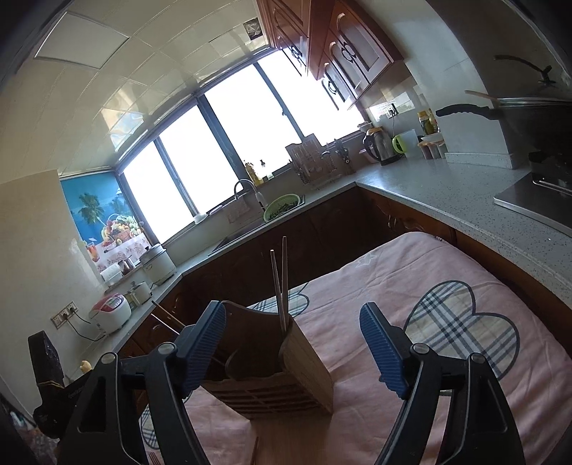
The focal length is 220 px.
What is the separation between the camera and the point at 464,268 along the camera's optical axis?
11.14 inches

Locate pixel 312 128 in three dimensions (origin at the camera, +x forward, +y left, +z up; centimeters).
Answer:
(169.2, -19.0, 99.7)

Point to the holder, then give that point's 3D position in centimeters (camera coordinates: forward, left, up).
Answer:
(286, 368), at (17.9, 0.4, -11.3)

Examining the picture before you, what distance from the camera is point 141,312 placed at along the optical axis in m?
1.051

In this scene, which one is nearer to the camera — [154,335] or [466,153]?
[466,153]

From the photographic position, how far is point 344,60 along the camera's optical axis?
848mm

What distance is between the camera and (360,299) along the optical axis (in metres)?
0.383

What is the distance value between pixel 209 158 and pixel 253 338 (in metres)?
1.957

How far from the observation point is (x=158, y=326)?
106.4cm

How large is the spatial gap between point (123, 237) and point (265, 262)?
152.2 centimetres

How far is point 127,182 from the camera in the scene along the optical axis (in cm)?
188.0

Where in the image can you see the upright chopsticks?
(285, 284)

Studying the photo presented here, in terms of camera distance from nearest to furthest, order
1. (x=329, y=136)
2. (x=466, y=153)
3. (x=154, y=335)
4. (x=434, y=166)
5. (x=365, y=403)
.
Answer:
(x=365, y=403) → (x=466, y=153) → (x=434, y=166) → (x=154, y=335) → (x=329, y=136)

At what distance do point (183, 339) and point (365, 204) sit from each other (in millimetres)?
1270

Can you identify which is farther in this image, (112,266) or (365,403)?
(112,266)

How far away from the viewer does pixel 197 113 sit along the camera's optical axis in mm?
1678

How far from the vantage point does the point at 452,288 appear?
0.875ft

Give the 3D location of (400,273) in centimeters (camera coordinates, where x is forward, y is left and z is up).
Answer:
(38.1, -21.1, -5.4)

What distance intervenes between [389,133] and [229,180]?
55.77 inches
